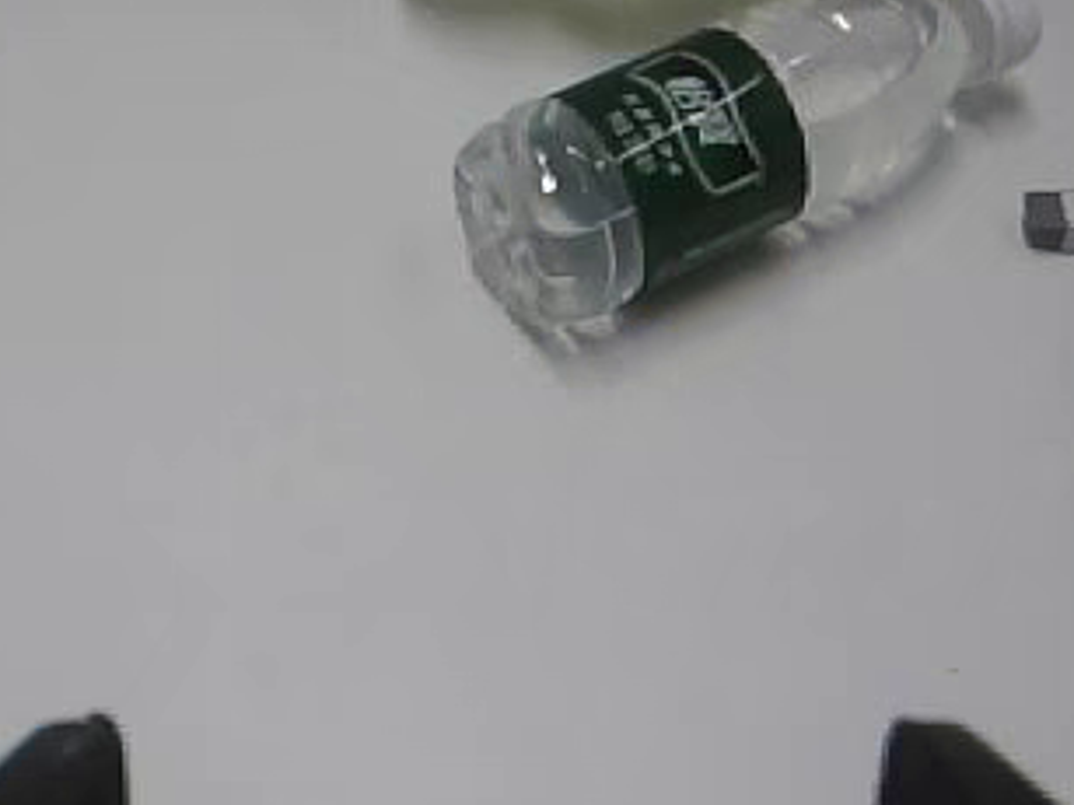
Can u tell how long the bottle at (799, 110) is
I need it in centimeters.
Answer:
about 18.3 cm
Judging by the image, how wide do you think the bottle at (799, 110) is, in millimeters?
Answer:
about 54 mm
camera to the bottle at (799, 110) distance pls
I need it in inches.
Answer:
about 17.6 in
